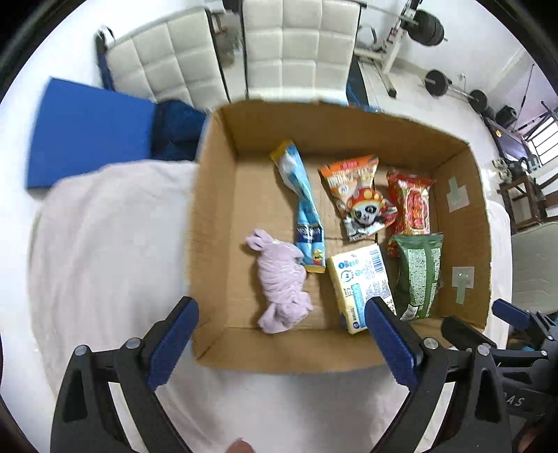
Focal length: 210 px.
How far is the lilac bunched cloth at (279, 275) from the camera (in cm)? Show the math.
Actual size ~ 10.3 cm
Edges: (274, 238), (287, 330)
Size in pixels = sqrt((287 - 274)**2 + (330 - 238)**2) = 93 px
Distance from the camera = focal length * actual size / size in pixels = 210 * 10.3 / 93 = 23.3 cm
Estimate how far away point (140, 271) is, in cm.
25.7
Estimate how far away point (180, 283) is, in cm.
25.7
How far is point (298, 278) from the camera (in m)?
0.225
